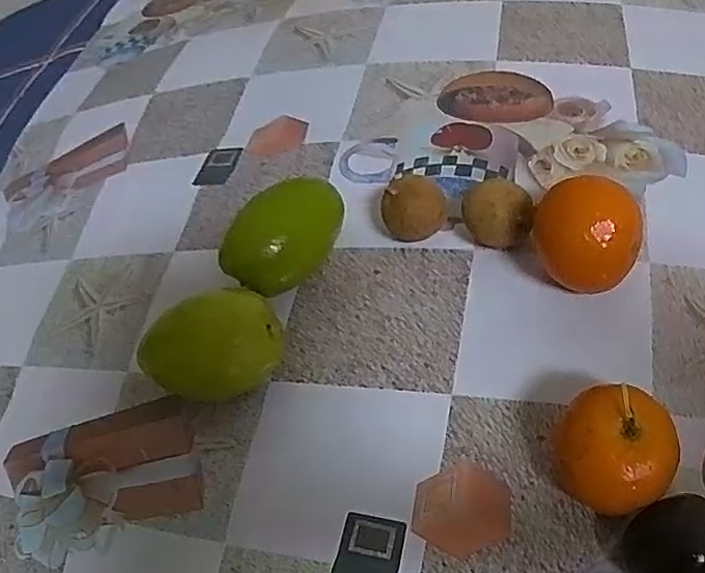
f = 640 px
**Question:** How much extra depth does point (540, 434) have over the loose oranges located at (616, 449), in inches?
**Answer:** 1.4

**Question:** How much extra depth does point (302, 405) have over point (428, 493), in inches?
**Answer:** 1.2

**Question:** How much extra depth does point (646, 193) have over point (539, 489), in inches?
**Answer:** 2.2

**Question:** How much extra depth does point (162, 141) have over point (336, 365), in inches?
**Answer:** 4.4

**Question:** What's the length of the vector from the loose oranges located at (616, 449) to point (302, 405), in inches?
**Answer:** 4.3

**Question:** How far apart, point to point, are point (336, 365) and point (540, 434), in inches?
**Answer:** 3.0

